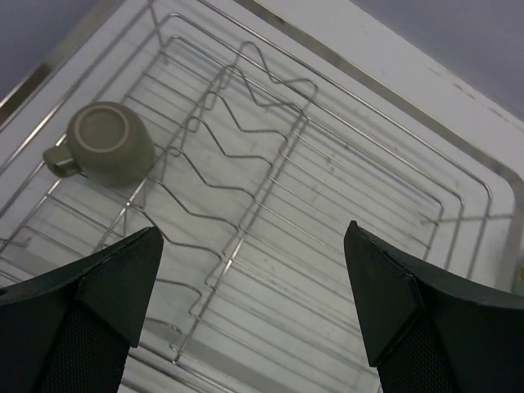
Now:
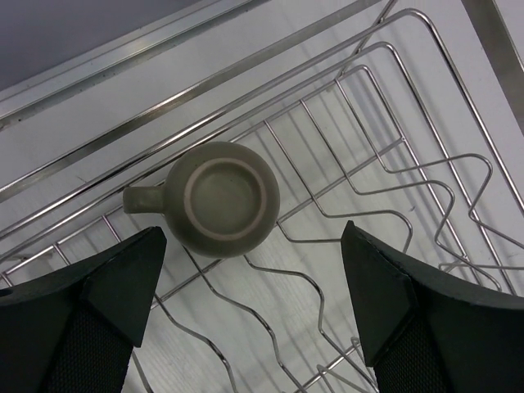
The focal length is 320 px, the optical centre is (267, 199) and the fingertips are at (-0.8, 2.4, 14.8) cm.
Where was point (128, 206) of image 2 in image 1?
[50, 165]
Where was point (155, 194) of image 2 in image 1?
[63, 150]
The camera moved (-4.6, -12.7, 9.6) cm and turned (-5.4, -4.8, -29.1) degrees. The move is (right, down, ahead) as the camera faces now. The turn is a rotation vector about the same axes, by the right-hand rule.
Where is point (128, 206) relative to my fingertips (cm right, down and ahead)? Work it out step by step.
Same point in image 1: (50, 165)
Lens distortion: small
Without the rotation = (50, 165) rotated by (5.4, 4.8, 29.1) degrees = (130, 44)
Disparity in y = 44 - 206 = -162 px
Pixels from centre = 44 - 199 = -155 px
Depth = (focal length * move down - pixels from centre * move ahead) / disparity = (320 * (-12.7) - (-155) * 9.6) / (-162) = (-4064 - (-1488)) / (-162) = -2576 / (-162) = 15.9 cm
Right of the camera = (x - centre x) * depth / focal length = (128 - 267) * 15.9 / 320 = -6.9 cm
Down from the camera = (y - centre y) * depth / focal length = (206 - 199) * 15.9 / 320 = 0.3 cm
Offset = (right, down, depth) - fingertips = (-6.9, 0.3, 15.9) - (-0.8, 2.4, 14.8) = (-6.1, -2.1, 1.1) cm
Would closing now pinch that exact spot? no
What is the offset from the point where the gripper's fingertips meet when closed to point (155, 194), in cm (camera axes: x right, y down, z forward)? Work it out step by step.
Same point in image 1: (63, 150)
Lens distortion: small
Without the rotation = (63, 150) rotated by (5.4, 4.8, 29.1) degrees = (147, 36)
Disparity in y = 36 - 194 = -158 px
Pixels from centre = 36 - 199 = -163 px
Depth = (focal length * move down - pixels from centre * move ahead) / disparity = (320 * (-12.7) - (-163) * 9.6) / (-158) = (-4064 - (-1564.8)) / (-158) = -2499.2 / (-158) = 15.8 cm
Right of the camera = (x - centre x) * depth / focal length = (155 - 267) * 15.8 / 320 = -5.5 cm
Down from the camera = (y - centre y) * depth / focal length = (194 - 199) * 15.8 / 320 = -0.2 cm
Offset = (right, down, depth) - fingertips = (-5.5, -0.2, 15.8) - (-0.8, 2.4, 14.8) = (-4.7, -2.6, 1.0) cm
Would closing now pinch that exact spot? no
